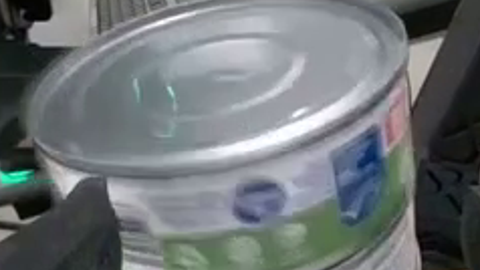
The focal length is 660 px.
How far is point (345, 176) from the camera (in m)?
0.117
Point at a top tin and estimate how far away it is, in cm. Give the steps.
Location: (220, 83)
Edge pixels: (28, 128), (405, 39)
Apparent size = sqrt((405 - 28)**2 + (128 - 39)**2) = 387 px
True size ~ 7.3 cm
Distance = focal length * true size / apparent size = 660 * 7.3 / 387 = 12.4 cm
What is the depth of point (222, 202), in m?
0.110
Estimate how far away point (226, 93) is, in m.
0.121
